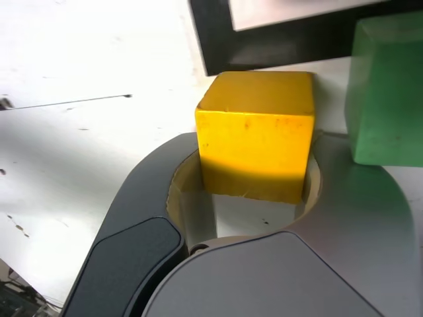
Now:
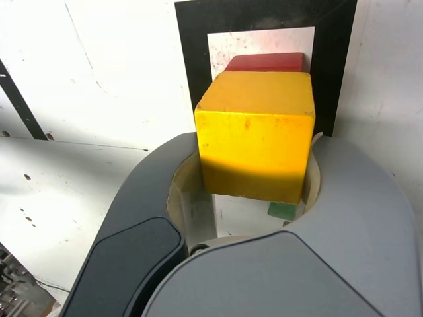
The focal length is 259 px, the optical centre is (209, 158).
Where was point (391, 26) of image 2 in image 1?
out of view
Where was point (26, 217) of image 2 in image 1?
[16, 226]
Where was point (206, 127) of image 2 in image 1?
moved
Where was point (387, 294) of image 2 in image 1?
on the gripper
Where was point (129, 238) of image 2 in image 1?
on the gripper
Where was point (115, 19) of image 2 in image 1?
out of view
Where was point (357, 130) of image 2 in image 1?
out of view
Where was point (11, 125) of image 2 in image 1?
out of view
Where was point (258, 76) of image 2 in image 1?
moved
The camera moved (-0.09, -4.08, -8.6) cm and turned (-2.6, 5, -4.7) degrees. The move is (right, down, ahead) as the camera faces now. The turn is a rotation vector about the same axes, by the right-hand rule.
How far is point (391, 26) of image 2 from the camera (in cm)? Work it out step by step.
Match in image 1: out of view, so can't triangulate
Depth by eye ≈ 12.8 cm
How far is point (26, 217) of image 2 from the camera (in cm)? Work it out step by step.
Match in image 1: (16, 226)
Lens distortion: small
With the camera's turn undone = (16, 226) rotated by (2.6, -5, 4.7) degrees = (-24, 200)
Shift in x = -24 − 26 = -50 px
Pixels from centre = -24 − 209 = -233 px
Depth = (focal length × move right − pixels from centre × move ahead) ÷ shift = (259 × (-0.09) − (-233) × (-8.6)) ÷ (-50) = (-23.31 − 2003.8) ÷ (-50) = -2027.11 ÷ (-50) = 40.5 cm
